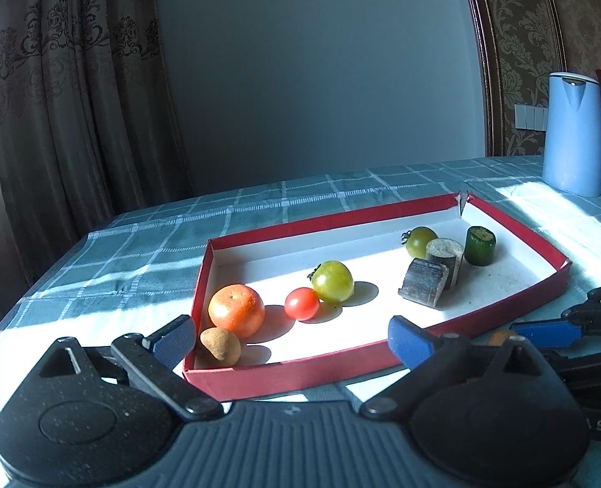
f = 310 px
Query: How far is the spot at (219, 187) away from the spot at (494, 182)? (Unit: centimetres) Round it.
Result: About 109 centimetres.
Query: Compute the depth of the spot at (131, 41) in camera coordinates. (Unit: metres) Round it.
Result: About 0.85 metres.
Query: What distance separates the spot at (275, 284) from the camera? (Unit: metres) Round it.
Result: About 0.29 metres.
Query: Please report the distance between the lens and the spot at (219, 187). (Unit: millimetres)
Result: About 1293 millimetres.
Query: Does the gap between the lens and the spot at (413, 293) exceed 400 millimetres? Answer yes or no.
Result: No.
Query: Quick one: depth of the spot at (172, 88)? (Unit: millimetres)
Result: About 1110 millimetres.
